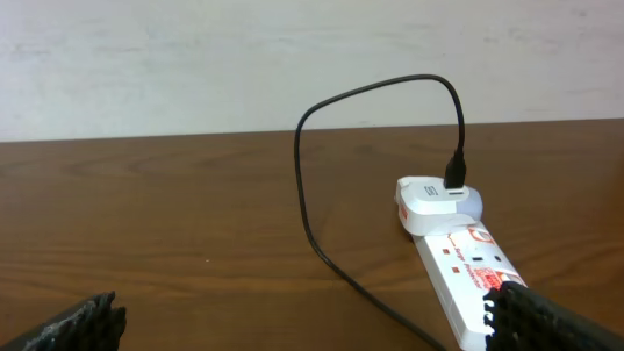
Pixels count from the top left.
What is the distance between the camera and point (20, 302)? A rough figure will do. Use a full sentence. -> The estimated depth of point (20, 302) from the camera is 309 mm.
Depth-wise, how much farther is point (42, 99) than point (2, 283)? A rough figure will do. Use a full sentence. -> Subtracting the depth of point (2, 283) from that of point (42, 99) gives 246 mm.
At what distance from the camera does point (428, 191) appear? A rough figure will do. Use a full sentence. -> The depth of point (428, 191) is 369 mm.
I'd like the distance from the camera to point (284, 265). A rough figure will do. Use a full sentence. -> In this image, the depth of point (284, 265) is roughly 342 mm.
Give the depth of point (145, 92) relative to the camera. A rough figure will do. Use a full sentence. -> Seen from the camera, point (145, 92) lies at a depth of 576 mm.
